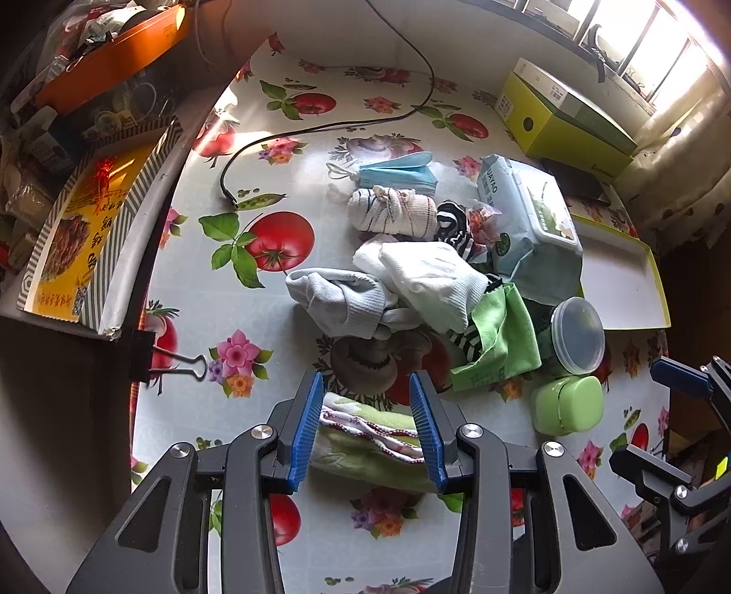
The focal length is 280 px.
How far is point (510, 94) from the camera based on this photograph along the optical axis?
340 mm

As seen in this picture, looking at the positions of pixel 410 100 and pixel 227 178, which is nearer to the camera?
pixel 227 178

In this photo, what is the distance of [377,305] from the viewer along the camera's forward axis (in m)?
0.196

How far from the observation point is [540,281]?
233 millimetres

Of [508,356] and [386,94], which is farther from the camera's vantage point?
[386,94]

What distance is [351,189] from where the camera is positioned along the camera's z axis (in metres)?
0.286

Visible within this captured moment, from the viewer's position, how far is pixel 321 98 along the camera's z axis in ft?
1.133

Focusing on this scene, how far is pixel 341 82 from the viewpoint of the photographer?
1.212 feet

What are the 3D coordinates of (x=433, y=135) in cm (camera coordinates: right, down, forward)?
(9.9, -24.2, 33.7)

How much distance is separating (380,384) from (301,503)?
0.124m

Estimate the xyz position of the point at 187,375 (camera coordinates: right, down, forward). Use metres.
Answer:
(-0.157, 0.062, 0.209)

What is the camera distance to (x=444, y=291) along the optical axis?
190mm

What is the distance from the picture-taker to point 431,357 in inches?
9.31

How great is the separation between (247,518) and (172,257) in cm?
27.5

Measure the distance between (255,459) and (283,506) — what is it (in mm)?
175

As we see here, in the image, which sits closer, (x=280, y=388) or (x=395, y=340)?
(x=280, y=388)

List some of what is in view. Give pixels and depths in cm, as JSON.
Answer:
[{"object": "grey sock", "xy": [338, 301], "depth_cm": 19.5}, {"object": "white sock", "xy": [434, 278], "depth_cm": 18.9}, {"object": "green cloth", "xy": [497, 343], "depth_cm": 21.0}, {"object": "tomato-print tablecloth", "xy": [219, 320], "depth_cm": 22.8}, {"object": "striped sock", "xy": [452, 228], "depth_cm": 24.3}, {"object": "binder clip", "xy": [178, 360], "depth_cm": 21.2}]

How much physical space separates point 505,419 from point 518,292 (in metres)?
0.120
